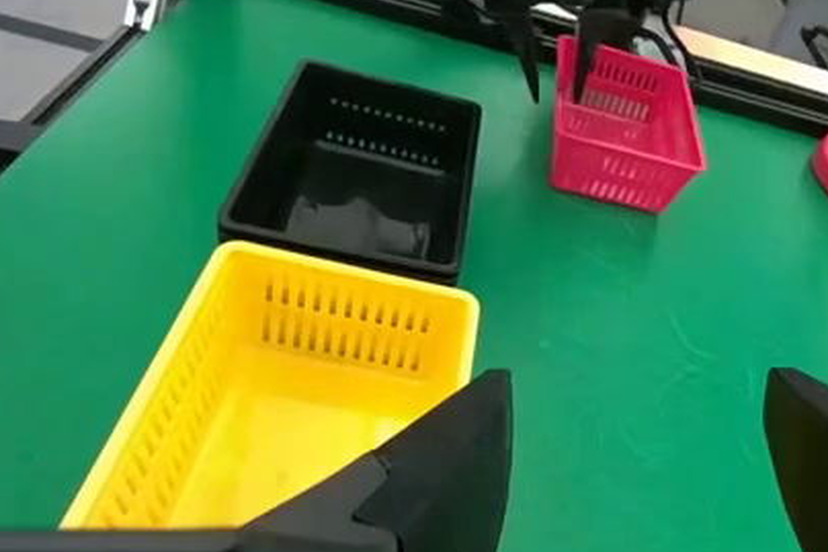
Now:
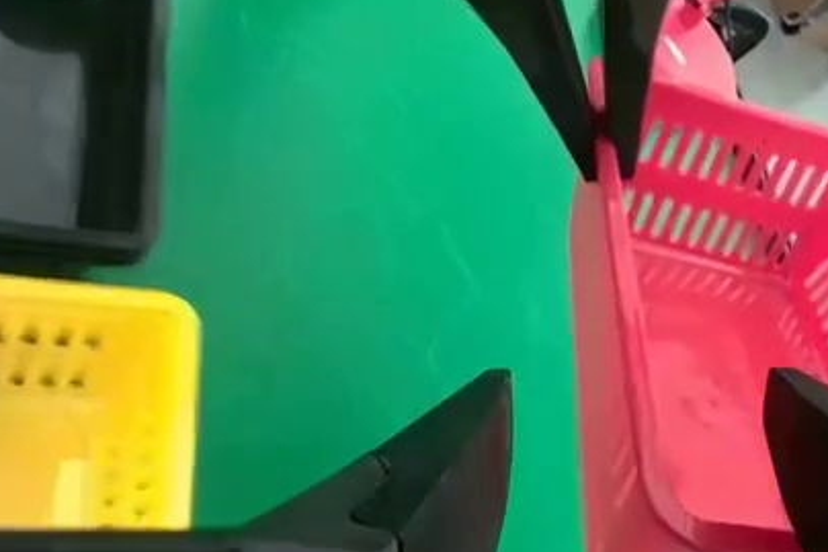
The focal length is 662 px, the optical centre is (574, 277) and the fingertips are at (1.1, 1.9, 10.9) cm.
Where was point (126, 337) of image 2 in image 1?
[441, 323]
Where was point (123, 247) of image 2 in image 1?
[444, 271]
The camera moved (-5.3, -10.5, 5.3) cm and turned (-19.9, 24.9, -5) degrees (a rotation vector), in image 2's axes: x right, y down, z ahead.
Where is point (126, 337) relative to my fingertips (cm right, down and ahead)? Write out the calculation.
Match in image 1: (441, 323)
Lens distortion: small
With the camera's turn undone = (441, 323) rotated by (19.9, -24.9, 5) degrees = (77, 37)
Parallax in y = 37 − 337 = -300 px
Pixels from centre = 37 − 277 = -240 px
Depth = (focal length × move down − pixels from centre × move ahead) / parallax = (662 × (-10.5) − (-240) × 5.3) / (-300) = (-6951 − (-1272)) / (-300) = -5679 / (-300) = 18.9 cm
Right of the camera ≈ -13.0 cm
Down from the camera ≈ 1.7 cm
From the fingertips = (right, down, depth) − fingertips = (-13.0, 1.7, 18.9) − (1.1, 1.9, 10.9) = (-14.1, -0.2, 8.0) cm
If I closed now, would that point be between the fingertips? no
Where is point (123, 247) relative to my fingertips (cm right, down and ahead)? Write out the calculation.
Match in image 1: (444, 271)
Lens distortion: small
With the camera's turn undone = (444, 271) rotated by (19.9, -24.9, 5) degrees = (76, -34)
Parallax in y = -34 − 247 = -281 px
Pixels from centre = -34 − 277 = -311 px
Depth = (focal length × move down − pixels from centre × move ahead) / parallax = (662 × (-10.5) − (-311) × 5.3) / (-281) = (-6951 − (-1648.3)) / (-281) = -5302.7 / (-281) = 18.9 cm
Right of the camera = (x − centre x) × depth / focal length = (123 − 574) × 18.9 / 662 = -12.9 cm
Down from the camera = (y − centre y) × depth / focal length = (247 − 277) × 18.9 / 662 = -0.9 cm
From the fingertips = (right, down, depth) − fingertips = (-12.9, -0.9, 18.9) − (1.1, 1.9, 10.9) = (-14.0, -2.8, 8.0) cm
If I closed now, would that point be between the fingertips? no
